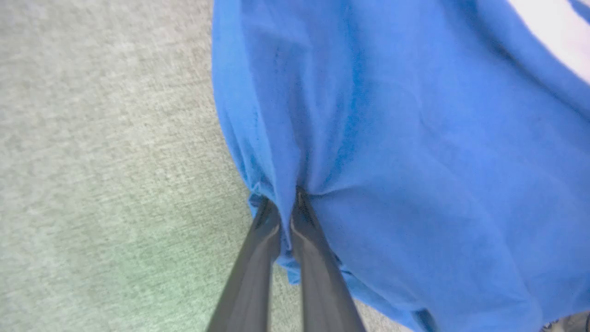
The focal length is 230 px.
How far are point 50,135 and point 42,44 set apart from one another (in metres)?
0.031

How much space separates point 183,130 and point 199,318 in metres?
0.073

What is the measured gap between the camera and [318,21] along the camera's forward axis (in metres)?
0.081

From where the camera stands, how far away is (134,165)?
78mm

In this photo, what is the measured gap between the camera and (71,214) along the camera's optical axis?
7.7 cm

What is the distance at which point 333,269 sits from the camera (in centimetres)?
6.2

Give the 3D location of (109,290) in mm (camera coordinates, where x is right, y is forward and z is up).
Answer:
(-68, 81, -48)

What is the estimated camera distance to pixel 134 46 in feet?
0.248

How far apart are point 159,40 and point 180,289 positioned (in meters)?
0.091

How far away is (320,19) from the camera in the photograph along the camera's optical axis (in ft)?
0.267

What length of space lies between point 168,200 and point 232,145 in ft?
0.098

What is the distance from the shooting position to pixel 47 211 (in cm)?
7.6

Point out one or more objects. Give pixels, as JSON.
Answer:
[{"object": "garment", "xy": [414, 184]}]

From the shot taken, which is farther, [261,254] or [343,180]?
[343,180]

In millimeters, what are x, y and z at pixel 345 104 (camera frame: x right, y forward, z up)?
(21, 88, 22)

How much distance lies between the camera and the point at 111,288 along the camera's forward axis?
3.21 inches
